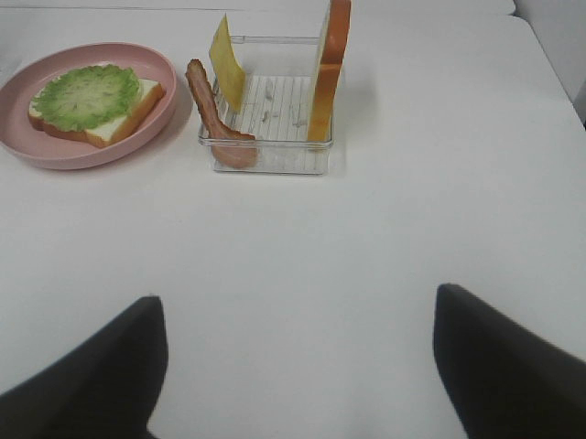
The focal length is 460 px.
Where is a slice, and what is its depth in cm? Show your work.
Position in the image: (336, 25)
Edges: (316, 67), (339, 72)
Size in the image = √((339 - 316)² + (72 - 67)²) = 24 px
Physical size ≈ 2.2 cm
Depth = focal length · physical size / size in the image = 460 · 2.2 / 24 = 42.2 cm
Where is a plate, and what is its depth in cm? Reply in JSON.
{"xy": [41, 150], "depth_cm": 49.9}
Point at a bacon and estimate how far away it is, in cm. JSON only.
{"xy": [241, 157], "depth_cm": 46.5}
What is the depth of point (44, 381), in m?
0.079
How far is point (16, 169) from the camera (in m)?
0.489
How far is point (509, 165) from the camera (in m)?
0.480
